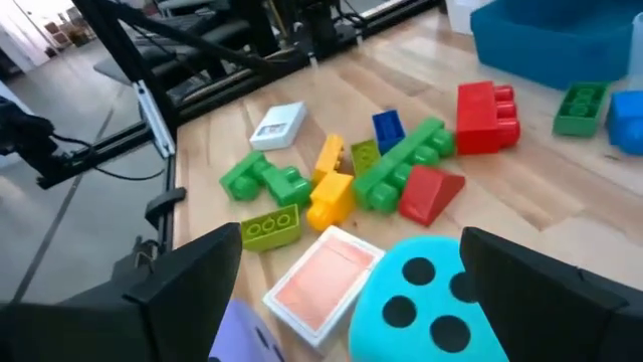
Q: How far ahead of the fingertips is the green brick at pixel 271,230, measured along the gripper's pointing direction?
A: 19.1 cm.
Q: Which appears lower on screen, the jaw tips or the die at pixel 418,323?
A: The die at pixel 418,323.
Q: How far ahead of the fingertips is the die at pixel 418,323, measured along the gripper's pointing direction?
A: 2.7 cm.
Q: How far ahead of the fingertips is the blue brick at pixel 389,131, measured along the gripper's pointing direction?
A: 28.4 cm.
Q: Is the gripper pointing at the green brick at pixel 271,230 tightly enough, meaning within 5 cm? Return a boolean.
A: False
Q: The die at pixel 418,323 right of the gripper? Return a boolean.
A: True
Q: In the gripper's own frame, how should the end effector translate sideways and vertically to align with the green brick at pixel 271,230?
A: Left by 6.1 cm, down by 10.3 cm.
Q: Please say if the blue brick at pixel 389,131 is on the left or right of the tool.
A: Right.
